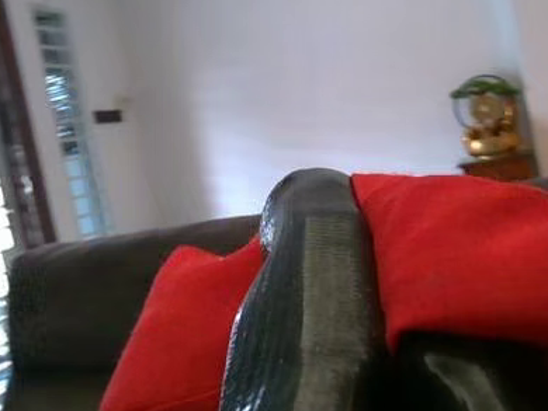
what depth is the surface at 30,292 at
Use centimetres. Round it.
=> 97 cm
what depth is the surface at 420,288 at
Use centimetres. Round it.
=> 6 cm
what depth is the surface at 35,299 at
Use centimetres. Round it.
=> 95 cm
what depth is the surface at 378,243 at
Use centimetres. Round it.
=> 7 cm
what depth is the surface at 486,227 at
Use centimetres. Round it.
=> 7 cm
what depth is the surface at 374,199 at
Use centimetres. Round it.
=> 8 cm
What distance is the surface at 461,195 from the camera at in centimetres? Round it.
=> 7 cm
